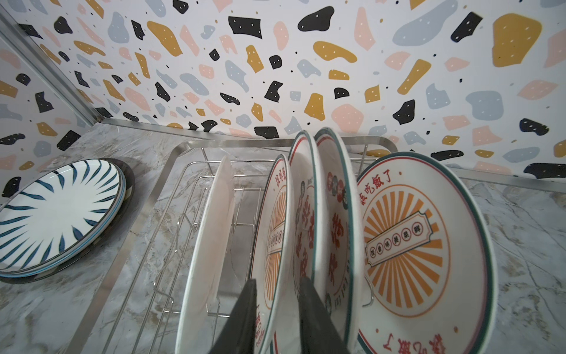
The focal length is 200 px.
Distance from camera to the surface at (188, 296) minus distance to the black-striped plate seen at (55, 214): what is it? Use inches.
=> -8.8
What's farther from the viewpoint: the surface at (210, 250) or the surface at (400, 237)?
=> surface at (400, 237)
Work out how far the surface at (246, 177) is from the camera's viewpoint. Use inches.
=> 15.3
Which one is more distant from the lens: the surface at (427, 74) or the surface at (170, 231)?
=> surface at (170, 231)
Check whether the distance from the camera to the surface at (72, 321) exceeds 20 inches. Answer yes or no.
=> No
